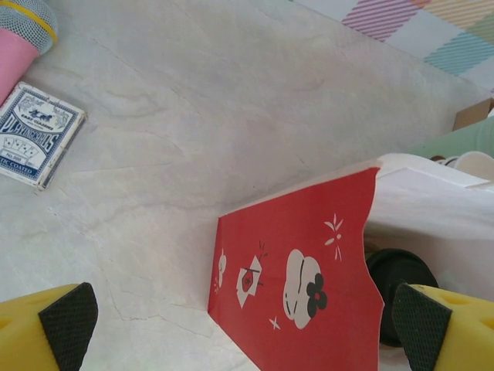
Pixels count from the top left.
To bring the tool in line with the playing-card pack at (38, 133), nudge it left.
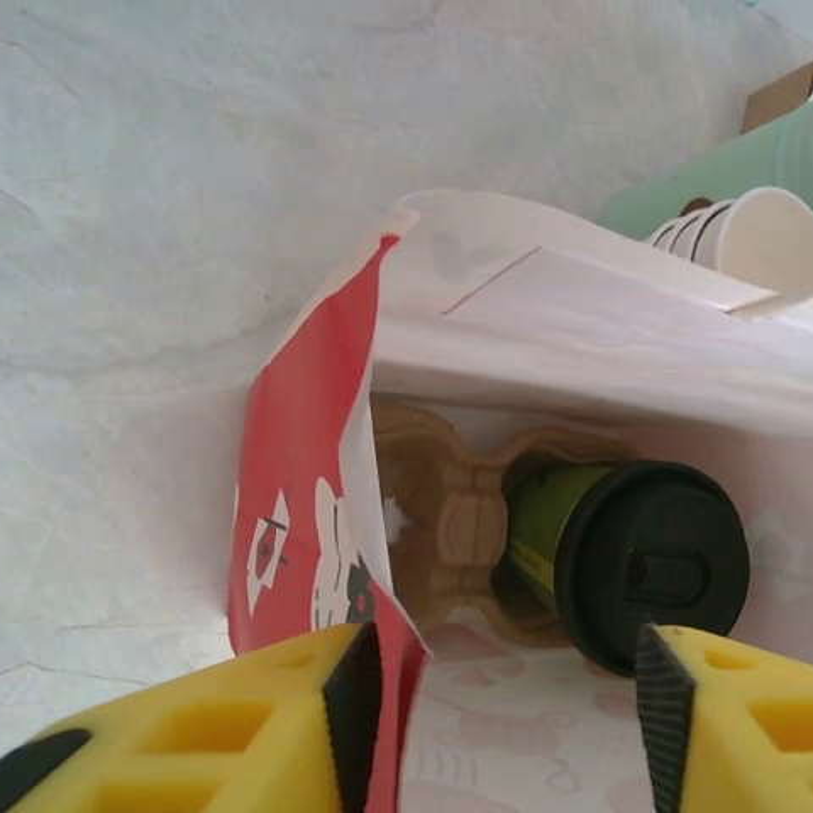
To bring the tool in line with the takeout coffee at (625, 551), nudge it right.
